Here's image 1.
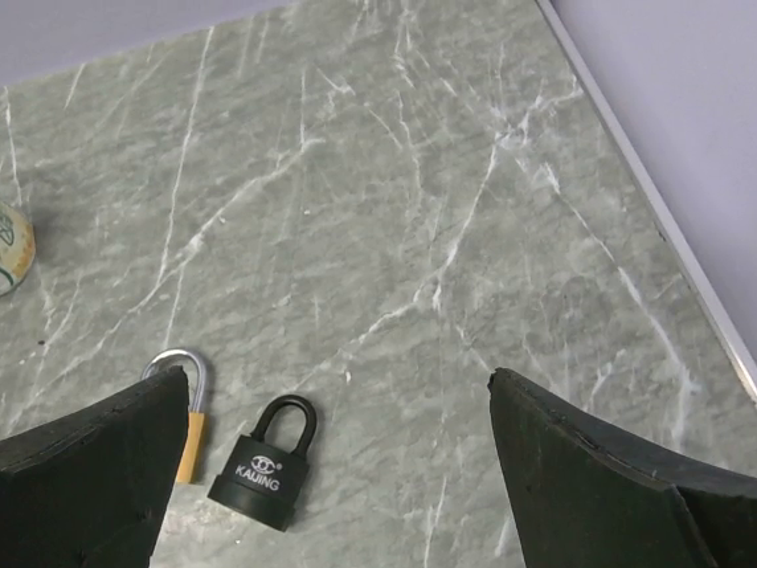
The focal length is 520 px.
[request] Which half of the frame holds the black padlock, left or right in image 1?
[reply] left
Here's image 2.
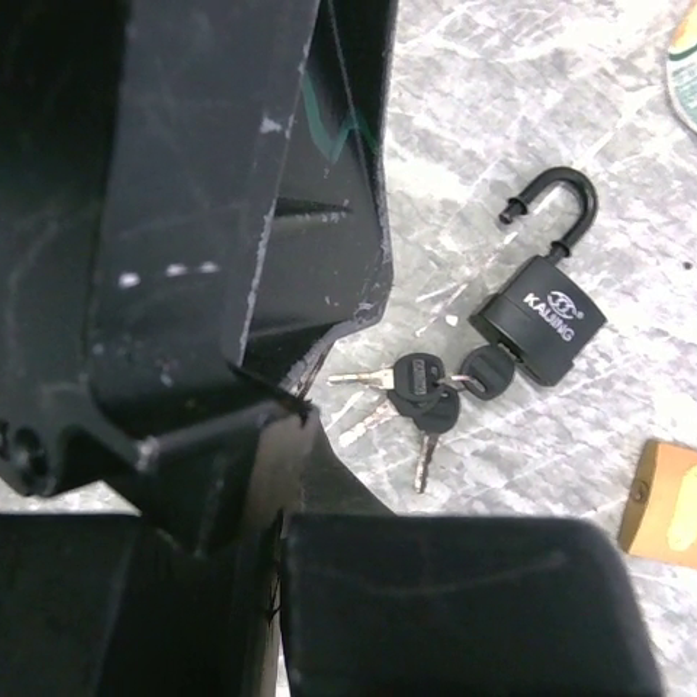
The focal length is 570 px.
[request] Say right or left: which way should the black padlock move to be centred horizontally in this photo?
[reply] left
